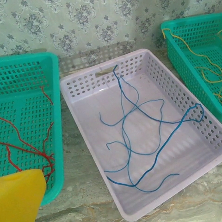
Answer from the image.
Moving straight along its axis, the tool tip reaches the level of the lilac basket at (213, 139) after 27.0 cm.
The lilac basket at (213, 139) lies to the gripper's right.
